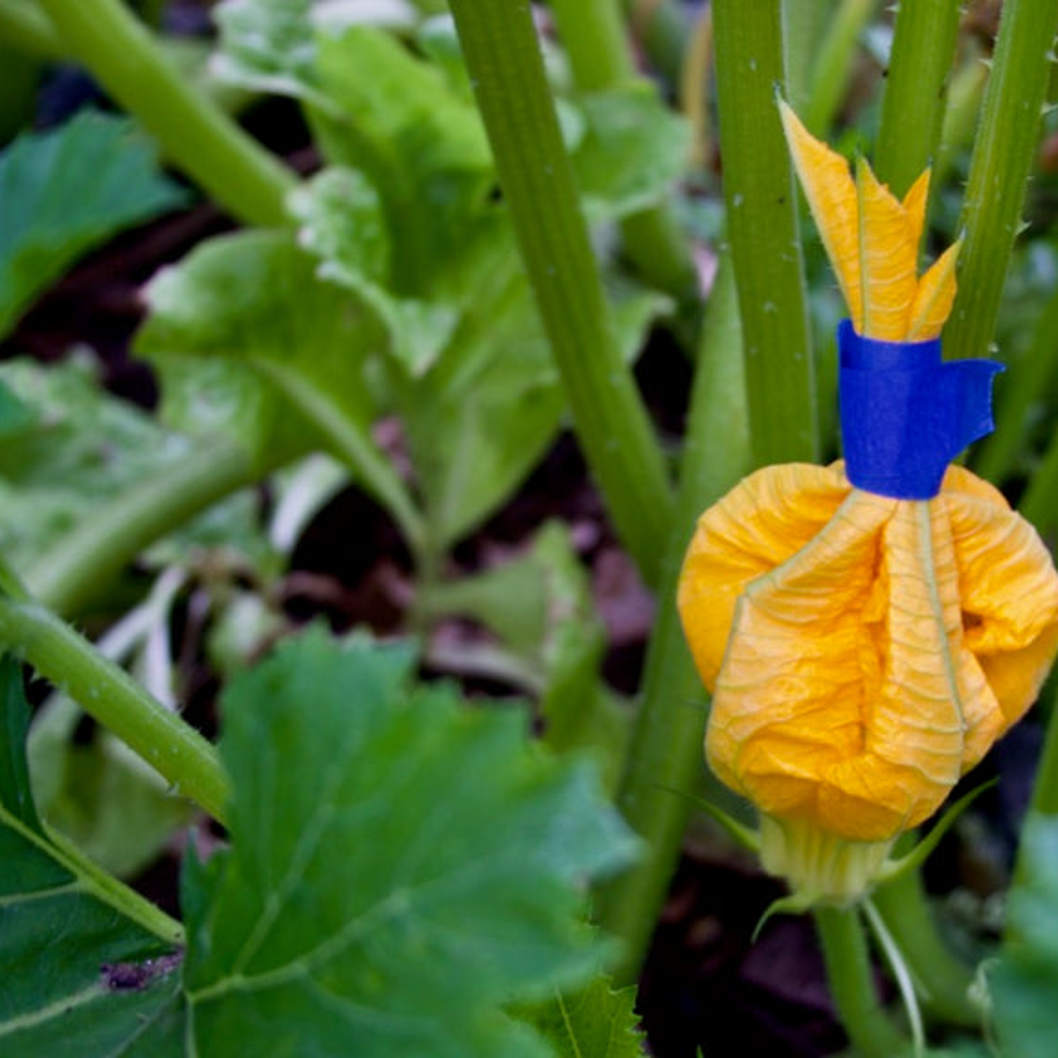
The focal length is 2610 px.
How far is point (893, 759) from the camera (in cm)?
39.2
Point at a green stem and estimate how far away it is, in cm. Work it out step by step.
Location: (669, 652)
Edges: (629, 979), (726, 269)
Size in pixels = √((726 − 629)² + (979 − 269)²) = 717 px
True size ≈ 14.1 cm
Distance from the camera = focal length × true size / size in pixels = 2610 × 14.1 / 717 = 51.3 cm
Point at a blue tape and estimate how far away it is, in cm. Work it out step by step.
Location: (908, 412)
Edges: (891, 496), (922, 342)
Size in pixels = √((922 − 891)² + (496 − 342)²) = 157 px
True size ≈ 2.3 cm
Distance from the camera = focal length × true size / size in pixels = 2610 × 2.3 / 157 = 38.2 cm
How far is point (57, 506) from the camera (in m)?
0.658
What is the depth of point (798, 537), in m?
0.399
